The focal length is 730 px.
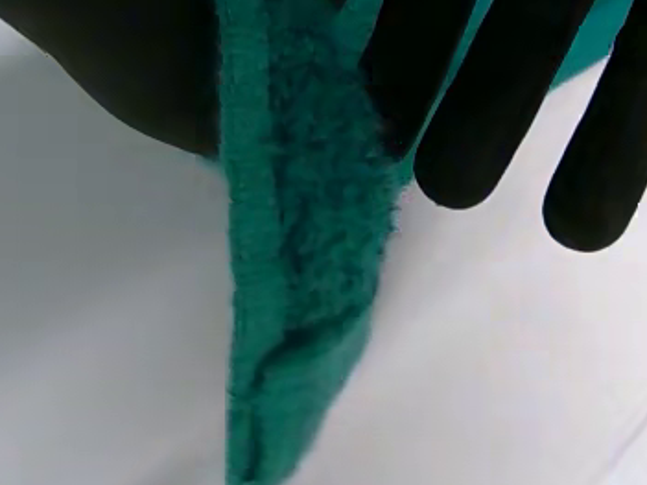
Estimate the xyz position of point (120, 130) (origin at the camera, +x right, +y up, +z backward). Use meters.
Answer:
(-0.053, 0.030, -0.194)

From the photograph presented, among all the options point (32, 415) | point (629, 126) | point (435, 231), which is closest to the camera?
point (629, 126)

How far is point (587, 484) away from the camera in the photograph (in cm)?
25.3

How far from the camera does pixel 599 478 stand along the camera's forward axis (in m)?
0.256

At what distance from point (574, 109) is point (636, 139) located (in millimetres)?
168

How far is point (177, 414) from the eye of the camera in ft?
0.634

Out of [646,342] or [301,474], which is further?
[646,342]

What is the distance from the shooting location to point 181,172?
200mm

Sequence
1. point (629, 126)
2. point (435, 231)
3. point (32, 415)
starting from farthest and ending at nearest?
point (435, 231), point (32, 415), point (629, 126)

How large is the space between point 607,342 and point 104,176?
0.618ft

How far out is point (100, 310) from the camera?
7.36 inches

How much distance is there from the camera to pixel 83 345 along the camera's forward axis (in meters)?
0.184

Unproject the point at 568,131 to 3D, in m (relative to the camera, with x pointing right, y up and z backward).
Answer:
(0.095, 0.043, -0.275)

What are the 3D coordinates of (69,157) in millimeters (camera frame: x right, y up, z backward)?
(-64, 22, -187)

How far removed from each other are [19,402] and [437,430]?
12.1 centimetres

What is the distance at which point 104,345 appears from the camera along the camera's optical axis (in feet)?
0.611

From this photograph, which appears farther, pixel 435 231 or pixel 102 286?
pixel 435 231

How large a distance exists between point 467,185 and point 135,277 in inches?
3.75

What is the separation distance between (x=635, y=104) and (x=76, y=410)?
5.68 inches

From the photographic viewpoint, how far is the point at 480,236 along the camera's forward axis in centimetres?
24.6

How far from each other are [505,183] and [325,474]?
118mm

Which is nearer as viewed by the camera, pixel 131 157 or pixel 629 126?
pixel 629 126

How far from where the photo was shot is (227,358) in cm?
20.2
